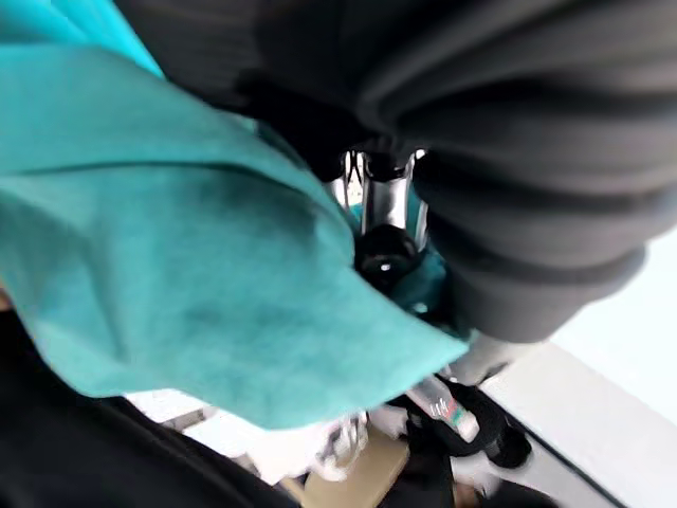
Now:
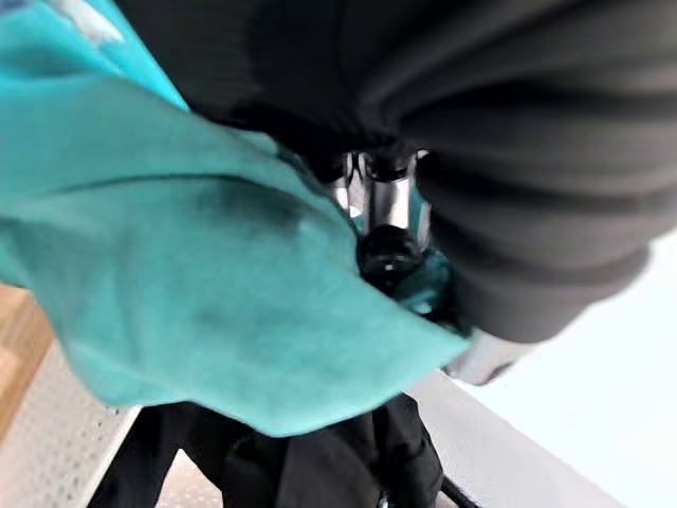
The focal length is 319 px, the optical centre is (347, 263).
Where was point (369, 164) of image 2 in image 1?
on the gripper
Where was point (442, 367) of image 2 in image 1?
on the gripper
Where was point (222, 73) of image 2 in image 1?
on the gripper
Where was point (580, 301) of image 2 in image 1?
on the gripper
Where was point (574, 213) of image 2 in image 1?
on the gripper
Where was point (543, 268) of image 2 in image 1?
on the gripper
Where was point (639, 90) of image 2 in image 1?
on the gripper
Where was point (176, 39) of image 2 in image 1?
on the gripper
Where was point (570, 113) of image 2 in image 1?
on the gripper
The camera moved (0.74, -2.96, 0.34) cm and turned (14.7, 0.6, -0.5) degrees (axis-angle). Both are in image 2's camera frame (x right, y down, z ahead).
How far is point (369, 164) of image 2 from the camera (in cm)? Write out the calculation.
Match in image 1: it moves with the camera, so can't triangulate
Depth by eye ≈ 11.0 cm
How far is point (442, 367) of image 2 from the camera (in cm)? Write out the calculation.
Match in image 1: it moves with the camera, so can't triangulate
Depth by eye ≈ 10.0 cm
